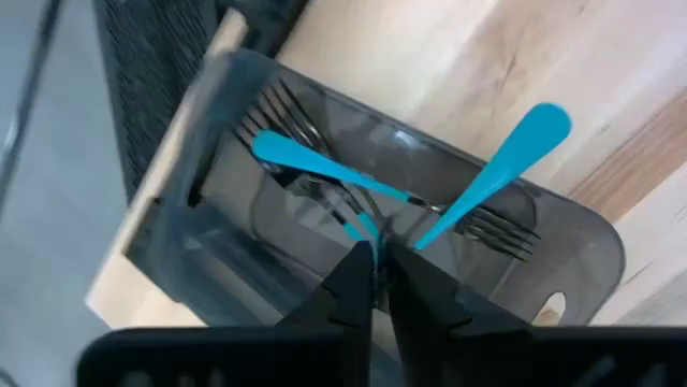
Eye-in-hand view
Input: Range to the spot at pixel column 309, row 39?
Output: The camera is 9.1 in from the spot at pixel column 309, row 39.
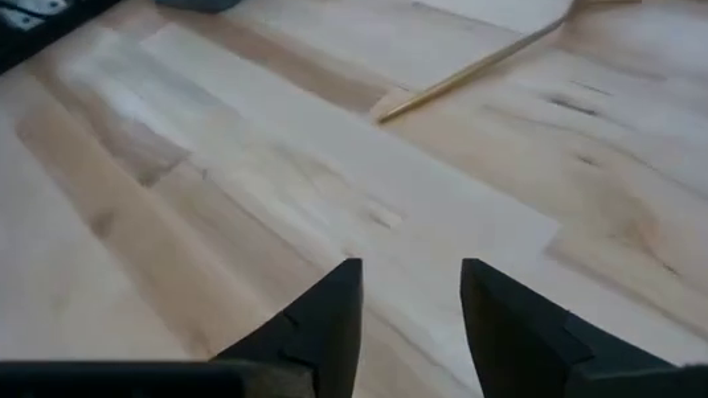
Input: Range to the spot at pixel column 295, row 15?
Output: The camera is 15.9 in from the spot at pixel column 295, row 15.
